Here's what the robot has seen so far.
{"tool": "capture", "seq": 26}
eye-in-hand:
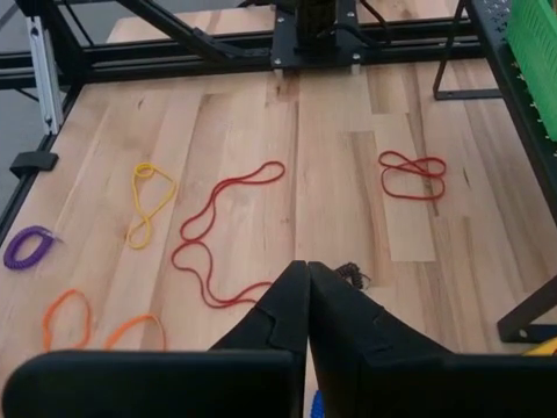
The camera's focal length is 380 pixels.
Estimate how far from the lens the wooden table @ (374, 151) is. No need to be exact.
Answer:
Around 0.44m.
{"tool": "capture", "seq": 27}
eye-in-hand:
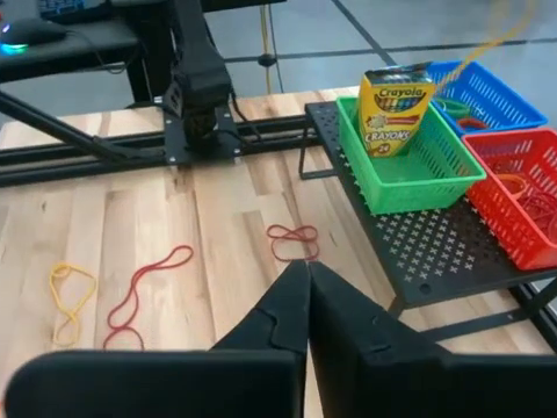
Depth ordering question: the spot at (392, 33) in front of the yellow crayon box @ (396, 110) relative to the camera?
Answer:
No.
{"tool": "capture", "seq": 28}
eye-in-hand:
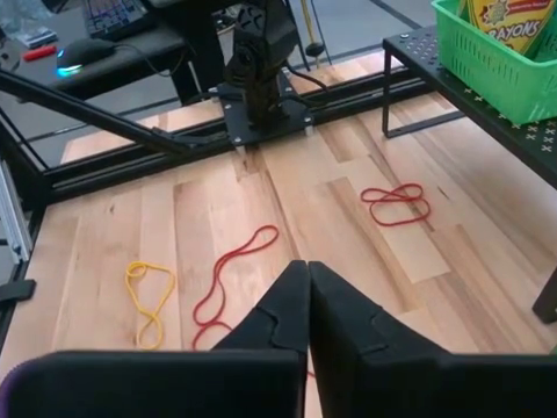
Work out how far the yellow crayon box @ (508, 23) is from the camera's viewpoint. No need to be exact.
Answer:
Around 0.32m.
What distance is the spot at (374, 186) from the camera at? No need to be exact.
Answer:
Around 0.47m.
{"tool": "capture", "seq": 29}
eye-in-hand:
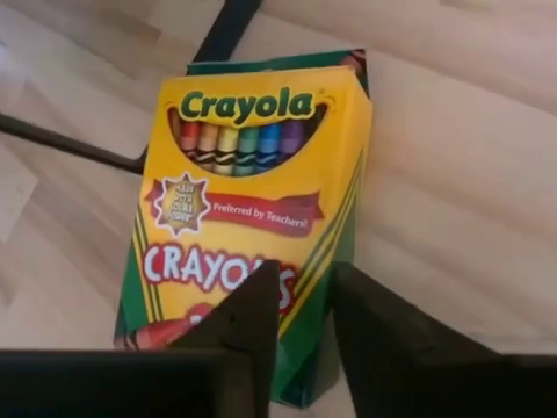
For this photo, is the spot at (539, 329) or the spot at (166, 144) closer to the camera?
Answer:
The spot at (539, 329).
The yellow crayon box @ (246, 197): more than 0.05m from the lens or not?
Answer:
Yes.
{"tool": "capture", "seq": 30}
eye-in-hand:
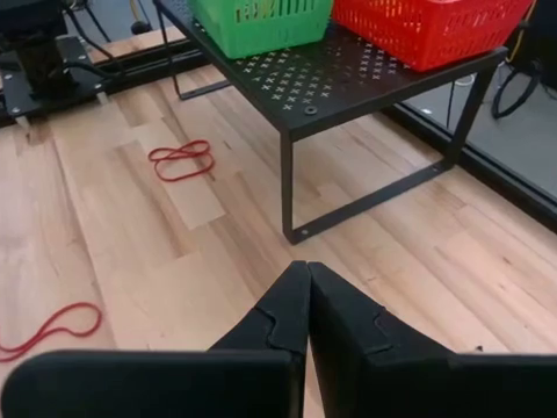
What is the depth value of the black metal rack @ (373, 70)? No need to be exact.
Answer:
Around 0.30m.
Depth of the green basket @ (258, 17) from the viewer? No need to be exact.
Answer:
Around 0.29m.
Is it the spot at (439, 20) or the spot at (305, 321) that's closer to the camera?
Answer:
The spot at (305, 321).
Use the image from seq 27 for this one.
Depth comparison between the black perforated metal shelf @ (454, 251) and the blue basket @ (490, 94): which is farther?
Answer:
The blue basket.
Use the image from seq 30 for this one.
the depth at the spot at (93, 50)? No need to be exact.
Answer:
Around 0.62m.
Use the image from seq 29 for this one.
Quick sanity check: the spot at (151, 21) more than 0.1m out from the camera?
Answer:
Yes.
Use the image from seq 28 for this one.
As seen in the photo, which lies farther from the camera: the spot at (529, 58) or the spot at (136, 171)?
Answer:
The spot at (136, 171).
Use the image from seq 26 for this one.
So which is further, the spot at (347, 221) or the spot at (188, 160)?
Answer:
The spot at (188, 160).
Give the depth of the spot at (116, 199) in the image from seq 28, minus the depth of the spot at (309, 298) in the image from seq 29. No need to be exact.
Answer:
0.44m.
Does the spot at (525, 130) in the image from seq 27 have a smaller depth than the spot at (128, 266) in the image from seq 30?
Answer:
No.
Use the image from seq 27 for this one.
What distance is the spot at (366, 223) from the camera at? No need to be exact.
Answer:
Around 0.39m.
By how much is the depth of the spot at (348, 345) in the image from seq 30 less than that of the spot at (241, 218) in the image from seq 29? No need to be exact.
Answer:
0.05m.
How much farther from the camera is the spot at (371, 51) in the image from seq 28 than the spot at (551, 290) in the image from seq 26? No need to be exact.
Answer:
2.37m.
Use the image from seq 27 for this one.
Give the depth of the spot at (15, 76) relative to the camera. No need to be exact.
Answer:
Around 0.76m.
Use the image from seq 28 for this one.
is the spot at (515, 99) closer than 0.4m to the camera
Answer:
Yes.
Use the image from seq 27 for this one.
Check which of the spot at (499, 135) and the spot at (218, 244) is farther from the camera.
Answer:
The spot at (218, 244).
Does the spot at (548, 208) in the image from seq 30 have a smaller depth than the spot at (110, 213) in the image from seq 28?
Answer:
Yes.
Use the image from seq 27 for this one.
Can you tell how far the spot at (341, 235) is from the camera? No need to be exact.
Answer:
Around 0.55m.
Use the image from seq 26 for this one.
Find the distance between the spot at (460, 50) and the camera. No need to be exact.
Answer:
Around 0.51m.
